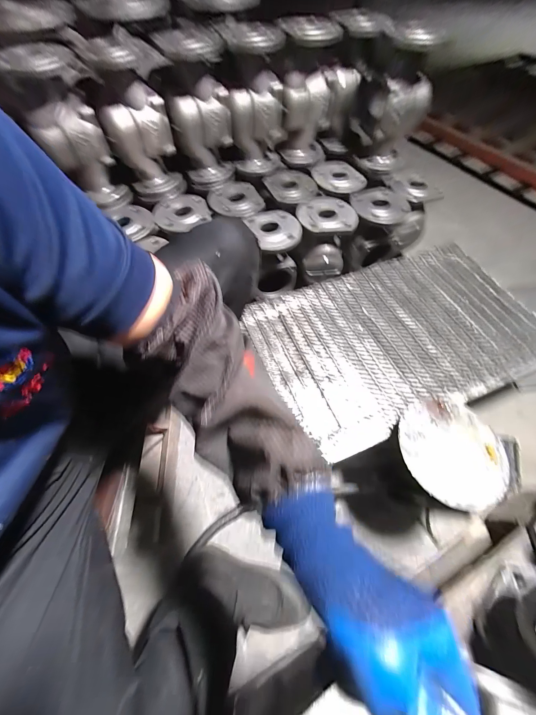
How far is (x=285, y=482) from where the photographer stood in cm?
19.3

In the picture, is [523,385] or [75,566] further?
[523,385]

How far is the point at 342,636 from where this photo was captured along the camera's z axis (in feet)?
0.483

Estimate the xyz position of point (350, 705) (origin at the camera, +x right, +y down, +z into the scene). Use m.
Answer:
(0.044, 0.187, 0.150)

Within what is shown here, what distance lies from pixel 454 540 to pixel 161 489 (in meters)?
0.649

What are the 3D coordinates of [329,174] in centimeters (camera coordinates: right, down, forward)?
(18.7, -55.7, 79.9)

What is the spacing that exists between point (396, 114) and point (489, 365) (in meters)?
0.676

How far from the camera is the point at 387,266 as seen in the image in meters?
0.711

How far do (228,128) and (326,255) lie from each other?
0.415 m

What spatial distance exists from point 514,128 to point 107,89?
5.472 ft

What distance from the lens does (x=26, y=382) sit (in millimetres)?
179

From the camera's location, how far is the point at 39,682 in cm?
22.0

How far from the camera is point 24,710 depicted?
0.206 metres

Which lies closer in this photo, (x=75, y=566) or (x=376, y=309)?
(x=75, y=566)

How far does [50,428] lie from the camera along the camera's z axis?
23.8 centimetres

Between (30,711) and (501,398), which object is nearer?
(30,711)

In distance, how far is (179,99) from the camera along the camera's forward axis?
598 mm

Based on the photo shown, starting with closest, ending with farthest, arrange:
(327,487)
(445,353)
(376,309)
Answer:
(327,487)
(445,353)
(376,309)

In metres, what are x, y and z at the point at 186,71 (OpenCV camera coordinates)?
(-0.177, -0.617, 0.557)

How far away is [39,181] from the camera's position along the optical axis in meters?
0.134

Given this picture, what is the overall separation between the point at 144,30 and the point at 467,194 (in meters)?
1.195

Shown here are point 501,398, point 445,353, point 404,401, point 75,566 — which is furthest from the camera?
point 501,398

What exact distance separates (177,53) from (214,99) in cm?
12.3
